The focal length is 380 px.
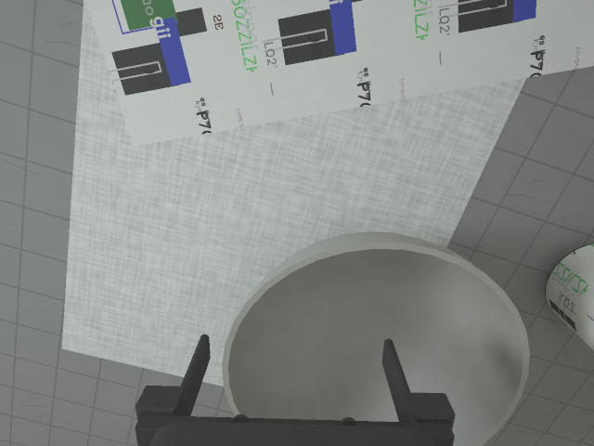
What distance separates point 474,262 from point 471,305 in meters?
0.032

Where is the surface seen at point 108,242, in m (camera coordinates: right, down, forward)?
(-0.113, 0.012, 0.229)

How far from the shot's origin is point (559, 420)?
0.272 meters

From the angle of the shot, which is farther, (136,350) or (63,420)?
(63,420)

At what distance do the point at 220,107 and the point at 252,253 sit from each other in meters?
0.085

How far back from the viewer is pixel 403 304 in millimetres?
235

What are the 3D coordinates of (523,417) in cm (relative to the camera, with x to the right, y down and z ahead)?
(16.1, 13.8, 27.2)

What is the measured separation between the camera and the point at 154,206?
0.220 metres

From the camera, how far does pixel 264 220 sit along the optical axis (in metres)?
0.221

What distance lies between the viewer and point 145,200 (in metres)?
0.219

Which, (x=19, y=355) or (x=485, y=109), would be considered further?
(x=19, y=355)

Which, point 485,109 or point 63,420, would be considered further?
point 63,420

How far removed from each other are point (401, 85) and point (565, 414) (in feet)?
0.844

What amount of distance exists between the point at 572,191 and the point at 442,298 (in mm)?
91

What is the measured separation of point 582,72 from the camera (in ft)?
0.618

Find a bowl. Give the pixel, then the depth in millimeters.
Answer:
(348, 322), 241 millimeters

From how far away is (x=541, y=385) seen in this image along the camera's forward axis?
261mm

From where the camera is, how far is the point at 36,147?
0.687 feet
